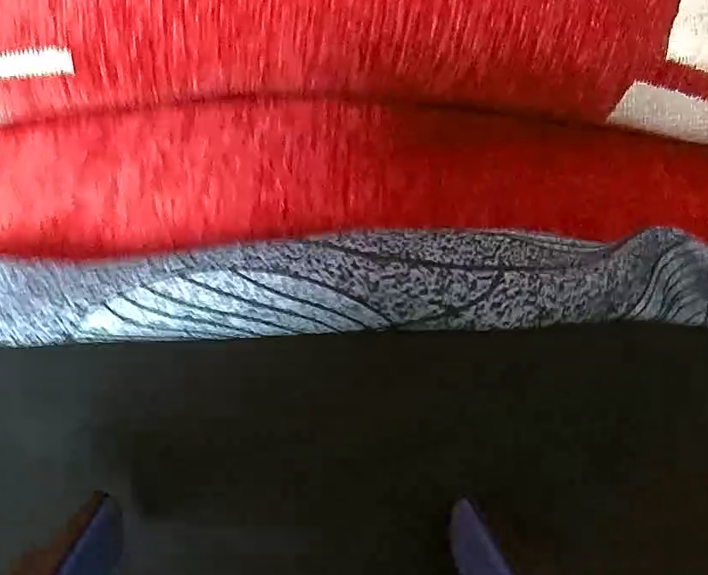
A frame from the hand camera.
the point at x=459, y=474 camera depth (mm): 128
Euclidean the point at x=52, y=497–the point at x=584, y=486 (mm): 146
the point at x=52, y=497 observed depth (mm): 119
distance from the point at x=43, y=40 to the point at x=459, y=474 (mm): 170
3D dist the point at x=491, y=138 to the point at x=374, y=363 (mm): 96
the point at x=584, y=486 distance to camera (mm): 127
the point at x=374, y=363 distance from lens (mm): 141
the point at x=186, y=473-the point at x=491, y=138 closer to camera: point at x=186, y=473
